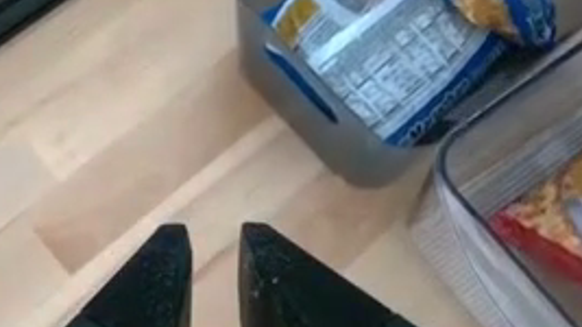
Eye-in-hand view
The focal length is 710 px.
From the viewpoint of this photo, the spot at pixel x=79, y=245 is 38 cm away.
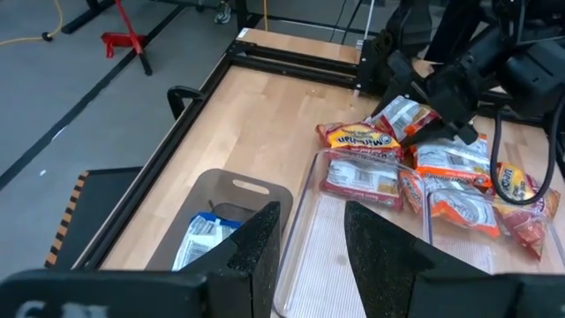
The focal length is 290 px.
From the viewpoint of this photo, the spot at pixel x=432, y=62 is 74 cm away.
